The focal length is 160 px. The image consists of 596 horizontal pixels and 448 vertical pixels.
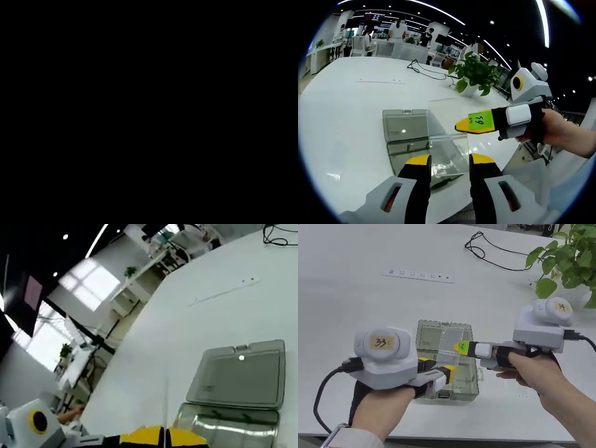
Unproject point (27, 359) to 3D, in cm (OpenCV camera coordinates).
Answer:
(-363.2, 55.5, 368.2)

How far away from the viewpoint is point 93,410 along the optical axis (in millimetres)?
603

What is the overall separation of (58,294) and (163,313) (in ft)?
16.272

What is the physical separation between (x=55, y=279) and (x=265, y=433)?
18.974 feet

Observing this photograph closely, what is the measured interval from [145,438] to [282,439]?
19.0cm

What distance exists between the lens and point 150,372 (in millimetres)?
471

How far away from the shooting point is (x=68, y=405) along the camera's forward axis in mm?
3271

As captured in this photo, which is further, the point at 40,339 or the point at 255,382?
the point at 40,339

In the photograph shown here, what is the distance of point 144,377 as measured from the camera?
1.561ft

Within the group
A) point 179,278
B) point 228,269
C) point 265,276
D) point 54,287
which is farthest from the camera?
point 54,287

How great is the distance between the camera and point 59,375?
9.824 feet

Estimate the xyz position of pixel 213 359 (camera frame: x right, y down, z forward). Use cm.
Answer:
(12.3, 4.4, 28.4)

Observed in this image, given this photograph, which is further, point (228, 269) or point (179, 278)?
point (179, 278)

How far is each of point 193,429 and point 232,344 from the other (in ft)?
0.620

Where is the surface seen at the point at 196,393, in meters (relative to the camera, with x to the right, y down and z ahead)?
(0.083, 0.100, 0.256)

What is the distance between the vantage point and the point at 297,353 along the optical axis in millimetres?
172

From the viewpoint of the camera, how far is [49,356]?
4014 millimetres

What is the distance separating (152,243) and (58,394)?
4720 millimetres

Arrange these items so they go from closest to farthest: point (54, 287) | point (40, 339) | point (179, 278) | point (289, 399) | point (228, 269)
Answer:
point (289, 399) < point (228, 269) < point (179, 278) < point (40, 339) < point (54, 287)

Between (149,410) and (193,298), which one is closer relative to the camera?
(149,410)

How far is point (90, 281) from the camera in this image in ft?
16.356

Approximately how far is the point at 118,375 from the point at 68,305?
187.69 inches

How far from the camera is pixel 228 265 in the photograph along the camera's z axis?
22.28 inches
